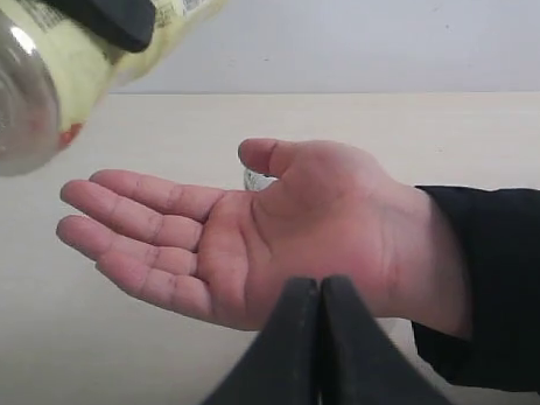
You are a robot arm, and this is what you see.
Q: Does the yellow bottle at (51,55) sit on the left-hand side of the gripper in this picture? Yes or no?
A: yes
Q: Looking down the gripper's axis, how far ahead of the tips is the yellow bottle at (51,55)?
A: 3.6 cm
